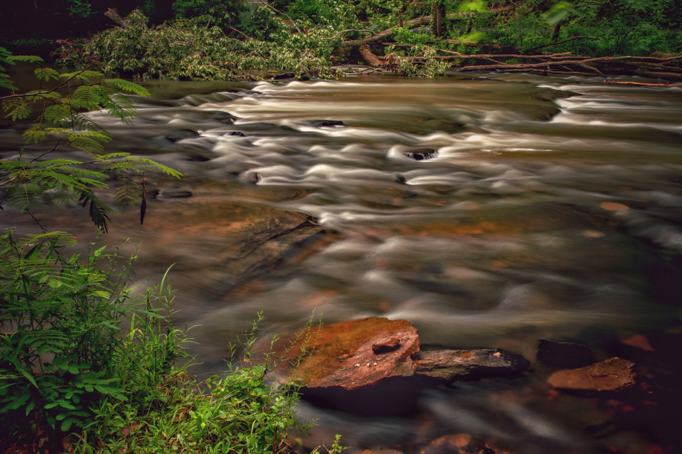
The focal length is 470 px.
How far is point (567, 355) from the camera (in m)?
2.60
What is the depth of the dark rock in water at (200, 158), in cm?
662.1
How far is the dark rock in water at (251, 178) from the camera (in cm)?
593.8
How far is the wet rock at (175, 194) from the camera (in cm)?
504.7
